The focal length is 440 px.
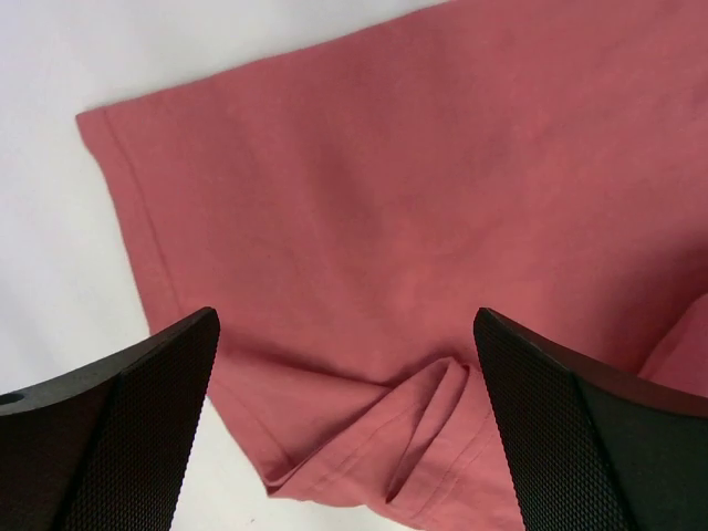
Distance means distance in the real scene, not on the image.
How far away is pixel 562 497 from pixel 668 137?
168 mm

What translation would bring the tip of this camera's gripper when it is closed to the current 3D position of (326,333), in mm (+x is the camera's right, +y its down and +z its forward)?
(-12, 18, 93)

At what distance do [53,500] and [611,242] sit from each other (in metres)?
0.220

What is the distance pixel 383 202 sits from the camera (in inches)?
8.55

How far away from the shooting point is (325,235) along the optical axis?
0.746ft

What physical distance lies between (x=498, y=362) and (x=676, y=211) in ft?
0.428

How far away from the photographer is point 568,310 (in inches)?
8.45

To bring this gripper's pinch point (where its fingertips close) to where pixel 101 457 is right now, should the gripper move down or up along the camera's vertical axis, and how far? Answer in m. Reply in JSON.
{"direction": "down", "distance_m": 0.018}

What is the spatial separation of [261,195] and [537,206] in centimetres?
13.7

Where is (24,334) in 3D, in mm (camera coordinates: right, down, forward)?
(-222, 45, 289)

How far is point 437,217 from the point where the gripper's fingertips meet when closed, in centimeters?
8.9

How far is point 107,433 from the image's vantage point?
84 mm

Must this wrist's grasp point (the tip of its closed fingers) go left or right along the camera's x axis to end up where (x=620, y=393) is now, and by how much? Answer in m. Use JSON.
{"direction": "right", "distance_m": 0.052}

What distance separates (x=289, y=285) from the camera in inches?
9.41

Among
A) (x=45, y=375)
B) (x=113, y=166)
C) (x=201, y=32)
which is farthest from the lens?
(x=45, y=375)

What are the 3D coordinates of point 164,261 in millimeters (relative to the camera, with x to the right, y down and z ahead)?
(-111, -4, 252)

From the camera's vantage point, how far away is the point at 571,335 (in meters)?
0.218

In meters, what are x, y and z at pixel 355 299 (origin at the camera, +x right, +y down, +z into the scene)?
(0.000, 0.017, 0.234)

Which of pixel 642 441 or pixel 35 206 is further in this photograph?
pixel 35 206

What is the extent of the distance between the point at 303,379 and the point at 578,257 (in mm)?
161

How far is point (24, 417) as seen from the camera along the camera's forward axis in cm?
6.4

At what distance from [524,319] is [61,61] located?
0.279 m

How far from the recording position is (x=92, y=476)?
0.079 meters

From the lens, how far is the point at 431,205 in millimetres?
213

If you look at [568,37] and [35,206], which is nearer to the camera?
[568,37]

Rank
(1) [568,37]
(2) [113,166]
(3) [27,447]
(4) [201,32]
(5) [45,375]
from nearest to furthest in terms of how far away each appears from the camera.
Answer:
(3) [27,447] < (1) [568,37] < (4) [201,32] < (2) [113,166] < (5) [45,375]

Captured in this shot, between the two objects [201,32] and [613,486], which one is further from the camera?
[201,32]
